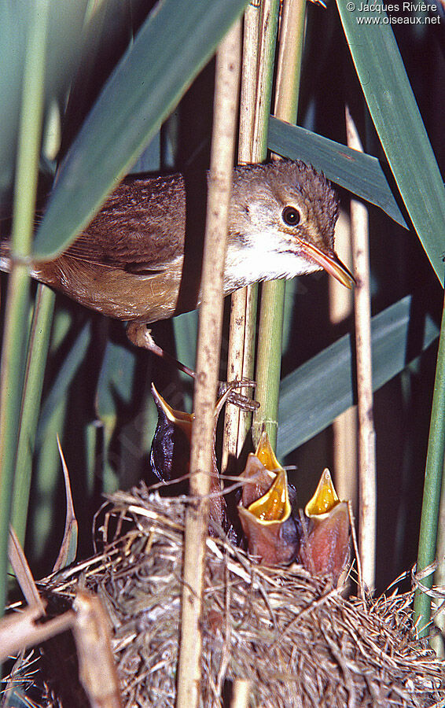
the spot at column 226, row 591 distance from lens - 17.2 cm
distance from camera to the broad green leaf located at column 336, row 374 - 22.7 cm
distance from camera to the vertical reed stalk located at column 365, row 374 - 21.6 cm
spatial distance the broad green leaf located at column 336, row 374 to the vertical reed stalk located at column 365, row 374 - 1.2 cm
